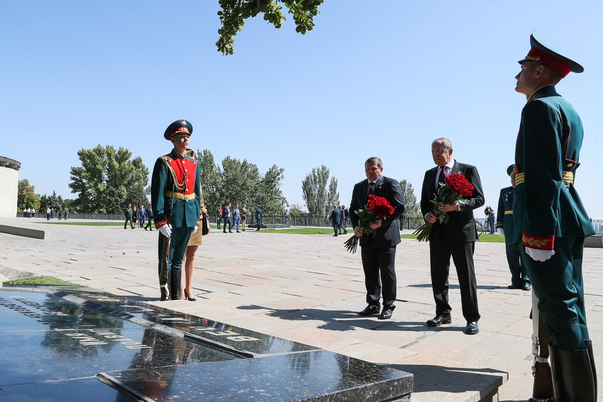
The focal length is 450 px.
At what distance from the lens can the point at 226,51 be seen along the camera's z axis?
377 cm

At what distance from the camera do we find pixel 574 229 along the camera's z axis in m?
2.29

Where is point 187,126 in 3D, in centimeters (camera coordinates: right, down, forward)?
(-131, -86, 514)

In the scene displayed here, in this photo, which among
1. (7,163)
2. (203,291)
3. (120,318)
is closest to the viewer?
(120,318)

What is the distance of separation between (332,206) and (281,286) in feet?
181

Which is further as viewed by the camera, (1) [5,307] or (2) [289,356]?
(1) [5,307]

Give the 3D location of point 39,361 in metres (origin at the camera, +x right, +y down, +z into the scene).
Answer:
(-1.17, 0.72, 1.99)

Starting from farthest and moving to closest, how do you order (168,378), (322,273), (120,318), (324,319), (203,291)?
1. (322,273)
2. (203,291)
3. (324,319)
4. (120,318)
5. (168,378)

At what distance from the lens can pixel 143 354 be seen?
2236 mm

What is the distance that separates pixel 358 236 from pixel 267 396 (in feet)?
10.6

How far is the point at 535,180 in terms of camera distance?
230 centimetres

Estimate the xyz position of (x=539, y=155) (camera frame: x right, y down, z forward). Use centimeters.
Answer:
(123, -23, 231)

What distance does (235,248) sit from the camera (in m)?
14.0

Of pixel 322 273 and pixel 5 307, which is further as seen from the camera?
pixel 322 273

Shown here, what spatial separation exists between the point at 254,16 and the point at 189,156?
2299mm

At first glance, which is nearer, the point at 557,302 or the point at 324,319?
the point at 557,302

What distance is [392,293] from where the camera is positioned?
4.73 meters

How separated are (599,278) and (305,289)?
535cm

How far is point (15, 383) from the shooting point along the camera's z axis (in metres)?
1.71

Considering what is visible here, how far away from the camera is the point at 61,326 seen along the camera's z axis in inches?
108

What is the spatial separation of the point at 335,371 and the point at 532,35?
2231 mm

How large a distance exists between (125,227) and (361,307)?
29.0 meters

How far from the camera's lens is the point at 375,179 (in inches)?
195
